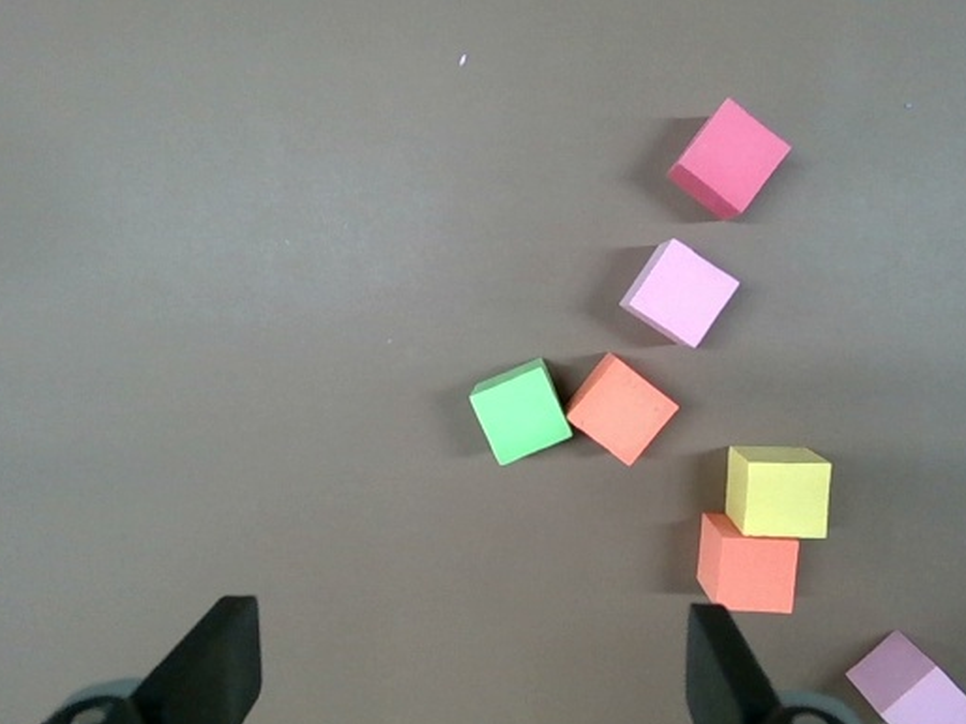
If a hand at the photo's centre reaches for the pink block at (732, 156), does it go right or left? Right
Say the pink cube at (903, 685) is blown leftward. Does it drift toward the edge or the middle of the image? The middle
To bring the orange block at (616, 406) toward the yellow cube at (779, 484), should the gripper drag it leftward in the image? No
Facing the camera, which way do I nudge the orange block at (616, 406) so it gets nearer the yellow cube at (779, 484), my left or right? Left
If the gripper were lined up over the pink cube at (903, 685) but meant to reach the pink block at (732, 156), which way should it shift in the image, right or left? Left
